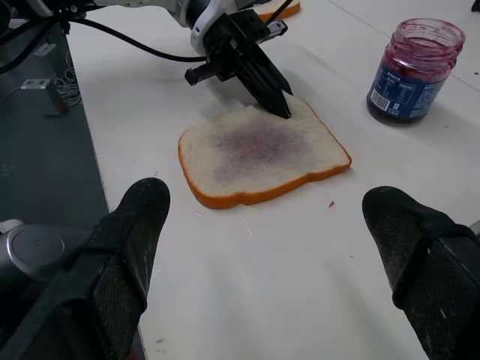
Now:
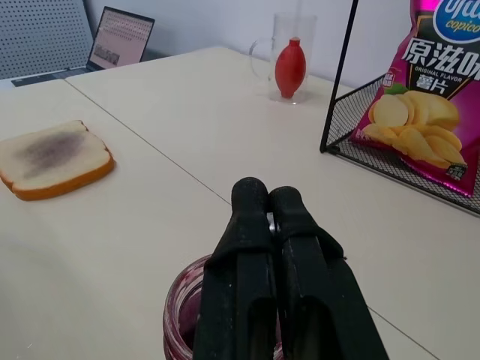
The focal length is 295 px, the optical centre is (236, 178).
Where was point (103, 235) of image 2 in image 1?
[303, 45]
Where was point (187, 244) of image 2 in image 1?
[360, 55]
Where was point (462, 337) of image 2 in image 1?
out of view
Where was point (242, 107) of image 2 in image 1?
out of view
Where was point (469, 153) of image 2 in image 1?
out of view
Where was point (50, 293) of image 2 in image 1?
[282, 67]
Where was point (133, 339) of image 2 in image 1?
[335, 89]
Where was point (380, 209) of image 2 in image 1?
out of view
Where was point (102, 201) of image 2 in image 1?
[296, 28]
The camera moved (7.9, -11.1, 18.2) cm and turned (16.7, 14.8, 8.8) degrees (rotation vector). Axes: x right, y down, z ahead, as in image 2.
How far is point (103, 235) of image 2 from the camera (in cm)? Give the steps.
Same point in image 1: (303, 45)
Lens distortion: small
Corrected for the turn = (303, 45) rotated by (-16.7, -14.8, -8.8) degrees = (210, 138)
Parallax in x = 210 - 103 = 107 px
Pixels from centre = 210 - 236 = -26 px
Depth = (focal length * move right - pixels from centre * move ahead) / parallax = (295 * 7.9 - (-26) * 18.2) / 107 = (2330.5 - (-473.2)) / 107 = 2803.7 / 107 = 26.2 cm
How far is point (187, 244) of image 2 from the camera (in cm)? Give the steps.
Same point in image 1: (360, 55)
Lens distortion: small
Corrected for the turn = (360, 55) rotated by (-16.7, -14.8, -8.8) degrees = (260, 142)
Parallax in y = 142 - 244 = -102 px
Pixels from centre = 142 - 178 = -36 px
Depth = (focal length * move down - pixels from centre * move ahead) / parallax = (295 * (-11.1) - (-36) * 18.2) / (-102) = (-3274.5 - (-655.2)) / (-102) = -2619.3 / (-102) = 25.7 cm
